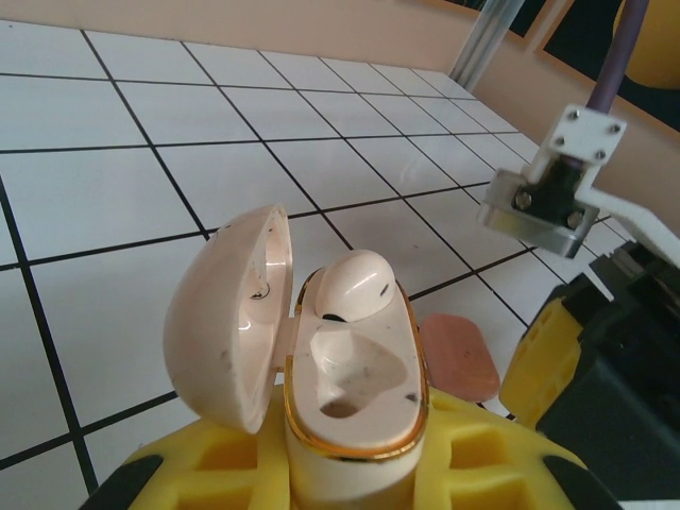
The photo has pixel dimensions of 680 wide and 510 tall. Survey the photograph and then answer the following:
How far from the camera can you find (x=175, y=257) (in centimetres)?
25.7

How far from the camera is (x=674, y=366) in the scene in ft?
0.45

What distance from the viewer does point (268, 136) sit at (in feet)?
1.30

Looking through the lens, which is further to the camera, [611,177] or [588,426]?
[611,177]

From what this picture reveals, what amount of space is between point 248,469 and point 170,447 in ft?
0.04

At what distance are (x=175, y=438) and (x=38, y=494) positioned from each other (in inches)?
5.35

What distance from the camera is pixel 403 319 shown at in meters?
0.08

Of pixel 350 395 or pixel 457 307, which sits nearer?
pixel 350 395

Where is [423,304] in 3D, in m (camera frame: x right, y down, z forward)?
(0.062, 0.034, 0.307)

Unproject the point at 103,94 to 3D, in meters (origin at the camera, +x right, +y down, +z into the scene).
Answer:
(-0.198, -0.138, 0.351)

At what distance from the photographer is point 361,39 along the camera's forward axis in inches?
24.66

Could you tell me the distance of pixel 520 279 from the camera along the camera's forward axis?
0.38 metres

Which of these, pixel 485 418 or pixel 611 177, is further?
pixel 611 177

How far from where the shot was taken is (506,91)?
0.76 metres

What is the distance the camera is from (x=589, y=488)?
5.5 cm

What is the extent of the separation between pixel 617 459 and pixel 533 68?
0.74 meters

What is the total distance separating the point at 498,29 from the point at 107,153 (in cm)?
71.1

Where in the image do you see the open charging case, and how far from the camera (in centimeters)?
[356, 409], 6.5 centimeters
